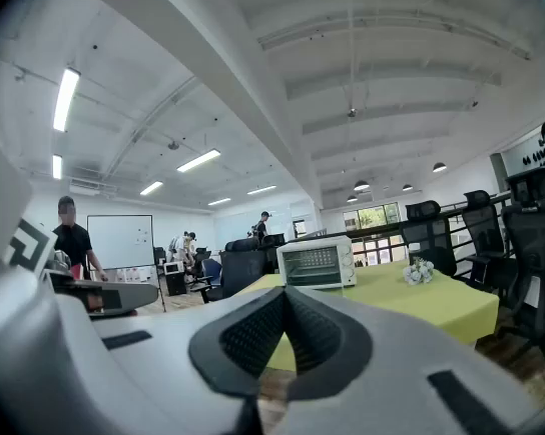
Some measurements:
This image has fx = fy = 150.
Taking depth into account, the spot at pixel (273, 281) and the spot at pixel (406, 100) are 14.9 feet apart.
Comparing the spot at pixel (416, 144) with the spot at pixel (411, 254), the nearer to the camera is the spot at pixel (411, 254).
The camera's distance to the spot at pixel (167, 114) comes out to 7.9 feet.
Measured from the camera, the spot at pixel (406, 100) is 7.1 feet away.
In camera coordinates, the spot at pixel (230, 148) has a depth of 13.0 feet.
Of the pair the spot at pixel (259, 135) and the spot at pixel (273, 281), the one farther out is the spot at pixel (259, 135).
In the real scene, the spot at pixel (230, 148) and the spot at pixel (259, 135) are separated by 9.4 feet, point to point.
